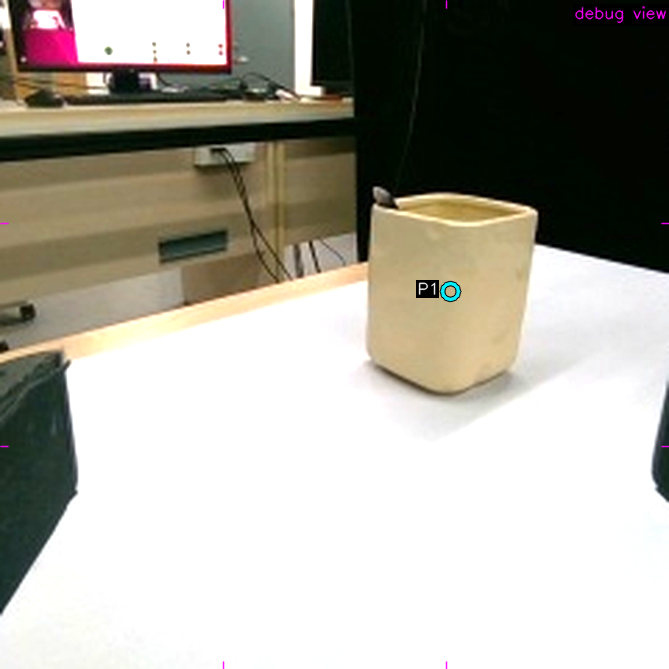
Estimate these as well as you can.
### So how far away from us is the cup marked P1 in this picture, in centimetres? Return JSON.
{"result_cm": 35}

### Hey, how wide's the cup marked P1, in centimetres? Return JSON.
{"result_cm": 10}

